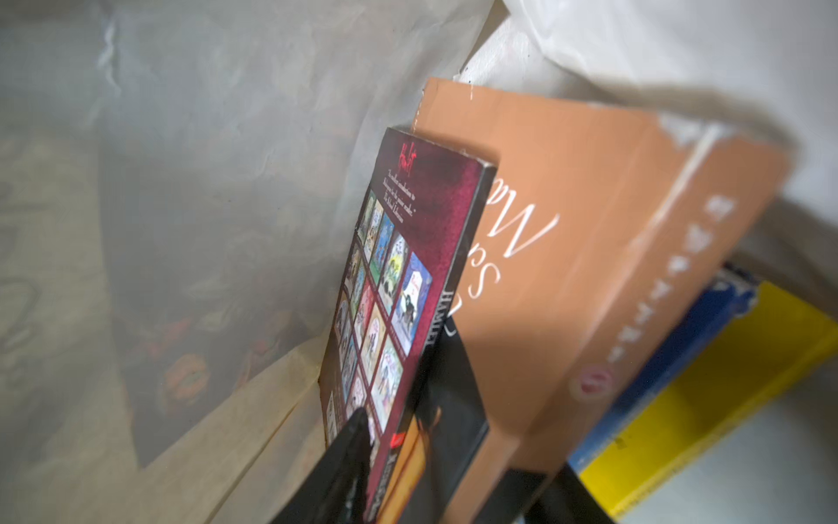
Q: If the rule is 'grab the orange book located at (566, 226) unless it is closer to the camera than the dark red book located at (407, 273)', should the orange book located at (566, 226) be grabbed?
A: no
Q: Suppose a toy car drives from the orange book located at (566, 226) straight to the photo's right side. Does it have to cross the middle of the photo?
A: no
Q: If we want the dark red book located at (407, 273) and the orange book located at (566, 226) less likely to touch, which way should the orange book located at (566, 226) be nudged sideways in the picture, right or left?
A: right
Q: If a depth map placed the dark red book located at (407, 273) at the distance where the orange book located at (566, 226) really is, would the mapped distance for the dark red book located at (407, 273) be too low or too high?
A: too low
